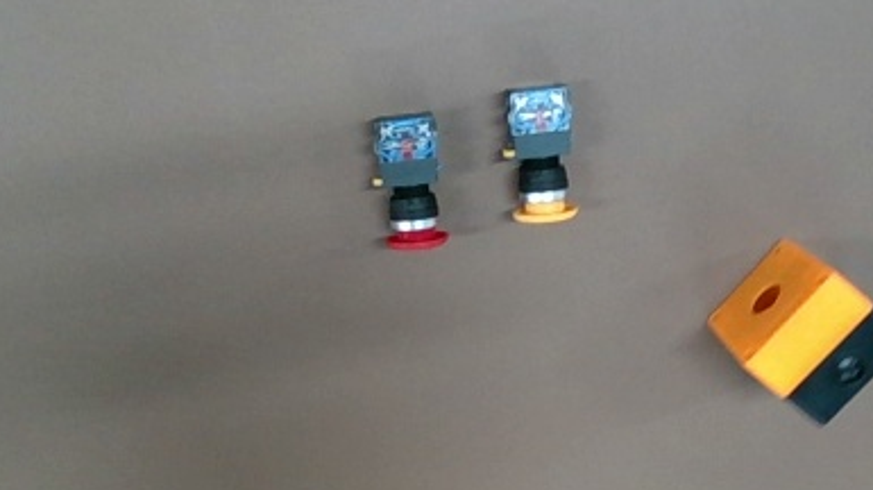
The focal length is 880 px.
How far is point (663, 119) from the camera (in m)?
0.525
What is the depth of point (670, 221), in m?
0.545
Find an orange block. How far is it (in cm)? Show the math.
Pixel: (794, 309)
Opposite edges: (740, 361), (833, 268)
Apparent size = √((833 − 740)² + (361 − 268)²) = 132 px
Real size ≈ 7.2 cm
Distance from the camera = focal length × real size ÷ apparent size = 880 × 7.2 ÷ 132 = 48.0 cm
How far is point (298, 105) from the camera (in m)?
0.515
